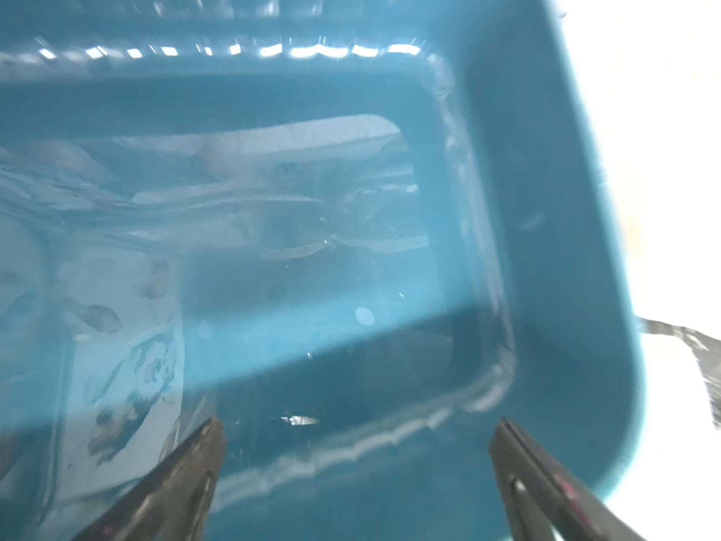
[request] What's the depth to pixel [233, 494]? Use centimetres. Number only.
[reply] 14.7
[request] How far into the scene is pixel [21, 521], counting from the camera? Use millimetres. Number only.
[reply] 131
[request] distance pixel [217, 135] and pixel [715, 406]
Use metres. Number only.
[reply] 0.373
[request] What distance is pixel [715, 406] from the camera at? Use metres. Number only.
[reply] 0.218
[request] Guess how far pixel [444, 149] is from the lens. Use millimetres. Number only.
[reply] 191
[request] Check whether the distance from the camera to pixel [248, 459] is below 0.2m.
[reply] yes
